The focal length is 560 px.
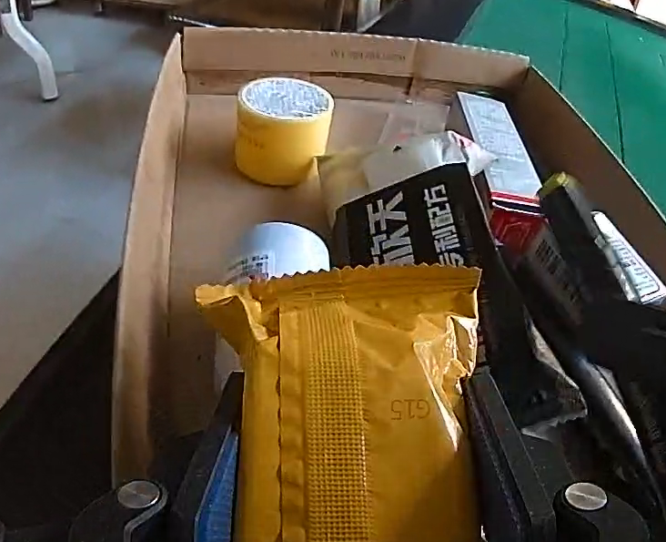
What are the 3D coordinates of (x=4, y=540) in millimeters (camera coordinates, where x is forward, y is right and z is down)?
(67, -50, 40)

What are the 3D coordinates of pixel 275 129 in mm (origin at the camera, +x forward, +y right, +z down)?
(224, -24, -57)

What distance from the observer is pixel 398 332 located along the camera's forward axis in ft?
0.382

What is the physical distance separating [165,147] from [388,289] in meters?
0.139

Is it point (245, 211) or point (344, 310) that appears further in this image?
point (245, 211)

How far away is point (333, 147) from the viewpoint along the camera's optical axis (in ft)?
0.890

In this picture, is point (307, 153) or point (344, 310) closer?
point (344, 310)

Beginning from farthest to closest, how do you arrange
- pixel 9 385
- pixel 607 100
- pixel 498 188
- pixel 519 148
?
pixel 9 385
pixel 607 100
pixel 519 148
pixel 498 188

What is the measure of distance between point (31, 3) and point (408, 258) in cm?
291.6

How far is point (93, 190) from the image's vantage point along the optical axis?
143.5cm

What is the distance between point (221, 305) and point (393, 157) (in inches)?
4.10

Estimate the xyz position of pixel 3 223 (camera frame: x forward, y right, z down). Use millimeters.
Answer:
(1315, -878, -121)

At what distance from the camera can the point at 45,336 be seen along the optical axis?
1.104 m

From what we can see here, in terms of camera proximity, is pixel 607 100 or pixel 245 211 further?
pixel 607 100

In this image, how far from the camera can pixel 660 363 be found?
10.8 centimetres

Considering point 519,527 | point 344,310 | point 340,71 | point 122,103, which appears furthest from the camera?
point 122,103

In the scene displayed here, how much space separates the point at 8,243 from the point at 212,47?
49.41 inches

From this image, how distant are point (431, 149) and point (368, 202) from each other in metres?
0.031

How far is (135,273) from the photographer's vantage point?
0.163 m

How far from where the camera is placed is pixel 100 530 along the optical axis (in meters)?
0.071

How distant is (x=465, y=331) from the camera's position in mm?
124

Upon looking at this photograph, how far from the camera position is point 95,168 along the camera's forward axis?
1500 mm

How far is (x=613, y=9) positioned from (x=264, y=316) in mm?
681
